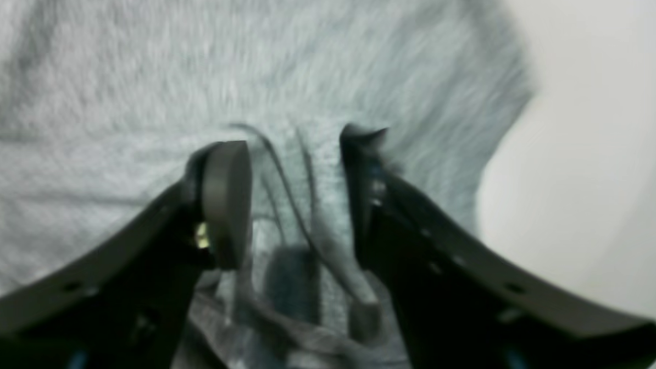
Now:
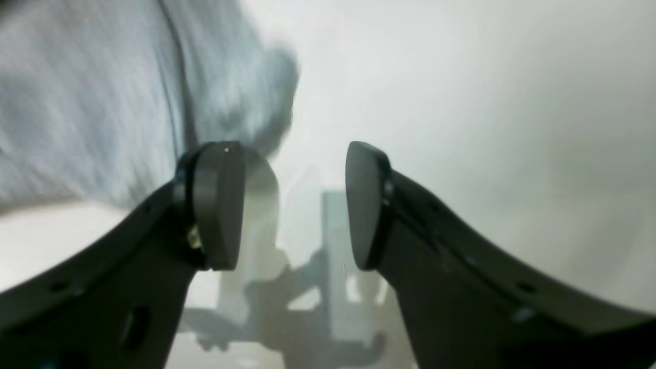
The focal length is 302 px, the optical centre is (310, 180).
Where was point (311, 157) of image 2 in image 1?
out of view
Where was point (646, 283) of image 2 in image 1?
out of view
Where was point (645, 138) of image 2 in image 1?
out of view
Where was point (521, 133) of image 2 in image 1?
out of view
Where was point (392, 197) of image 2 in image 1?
on the gripper
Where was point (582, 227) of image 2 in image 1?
out of view
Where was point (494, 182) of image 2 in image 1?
out of view
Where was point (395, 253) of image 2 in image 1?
on the gripper
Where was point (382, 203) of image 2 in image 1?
on the gripper
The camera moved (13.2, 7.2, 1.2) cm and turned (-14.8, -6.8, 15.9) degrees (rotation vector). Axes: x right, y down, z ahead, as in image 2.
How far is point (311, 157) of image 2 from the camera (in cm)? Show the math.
Same point in image 1: out of view, so can't triangulate
Depth ≈ 17.3 cm
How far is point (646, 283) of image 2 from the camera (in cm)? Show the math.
Same point in image 1: out of view, so can't triangulate
Depth ≈ 18.8 cm
